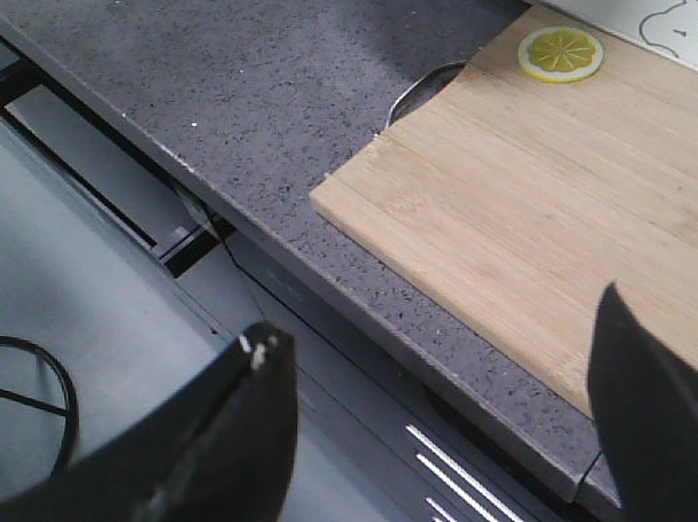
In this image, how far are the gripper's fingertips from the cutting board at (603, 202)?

11.3 inches

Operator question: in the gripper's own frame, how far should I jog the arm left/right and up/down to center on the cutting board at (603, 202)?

3.9 inches right, 2.9 inches down

